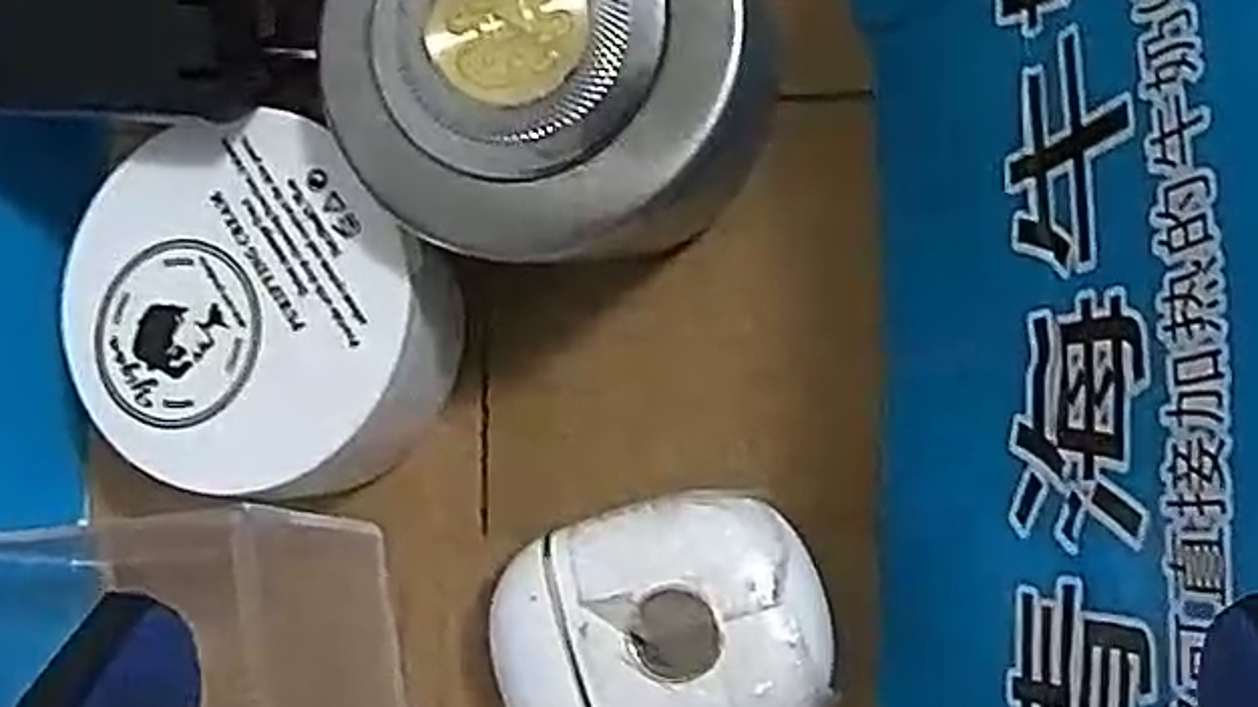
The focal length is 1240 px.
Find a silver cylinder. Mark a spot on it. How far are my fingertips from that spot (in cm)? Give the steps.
Where the fingertips would meet: pixel (682, 569), depth ~ 13.1 cm
Silver cylinder: pixel (543, 57), depth ~ 16.5 cm
Forward = object depth - fingertip depth = 16.5 - 13.1 = 3.4 cm
Right of the fingertips ~ -1.9 cm
Down from the fingertips ~ -6.1 cm
Straight-line distance = sqrt(forward**2 + right**2 + down**2) = sqrt(3.4**2 + (-1.9)**2 + (-6.1)**2) = 7.2 cm
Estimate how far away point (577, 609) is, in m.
0.18
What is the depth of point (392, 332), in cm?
18.2
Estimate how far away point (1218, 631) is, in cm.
10.2
